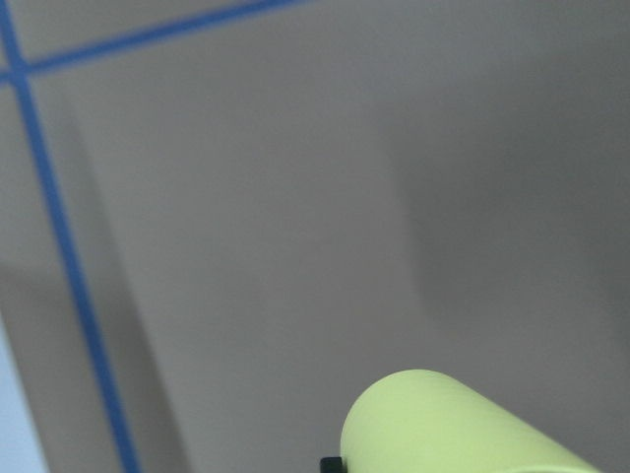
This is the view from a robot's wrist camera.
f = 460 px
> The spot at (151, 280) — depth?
Somewhere near 28.9 centimeters.
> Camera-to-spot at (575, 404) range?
Maybe 28.0 centimeters.
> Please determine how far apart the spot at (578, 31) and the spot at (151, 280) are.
I'd say 32.6 centimeters.
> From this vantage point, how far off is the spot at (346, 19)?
I'd say 30.9 centimeters.
